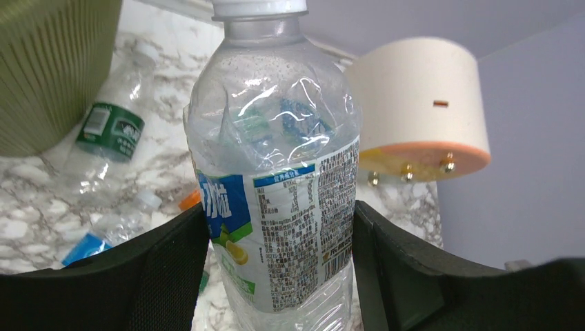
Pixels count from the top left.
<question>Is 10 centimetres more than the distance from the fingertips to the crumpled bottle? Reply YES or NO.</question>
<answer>YES.</answer>
